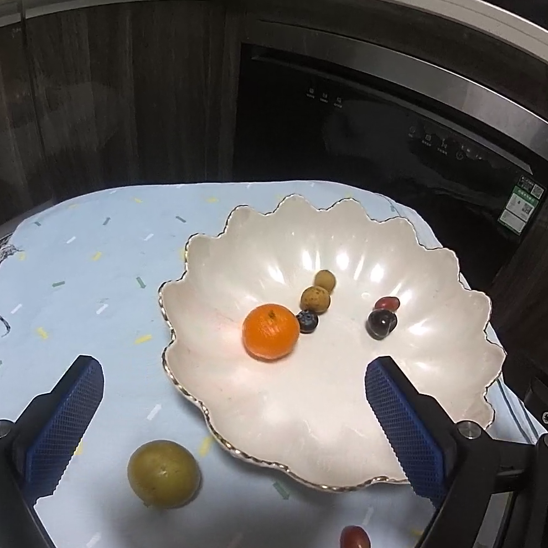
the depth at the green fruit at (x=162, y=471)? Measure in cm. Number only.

17.7

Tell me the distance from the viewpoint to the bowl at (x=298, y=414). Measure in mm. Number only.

243

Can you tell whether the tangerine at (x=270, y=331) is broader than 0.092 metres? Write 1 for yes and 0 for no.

0

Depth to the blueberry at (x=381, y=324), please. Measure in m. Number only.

0.286

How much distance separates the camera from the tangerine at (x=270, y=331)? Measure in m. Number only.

0.264

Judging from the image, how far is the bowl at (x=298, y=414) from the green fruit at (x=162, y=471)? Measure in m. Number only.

0.115

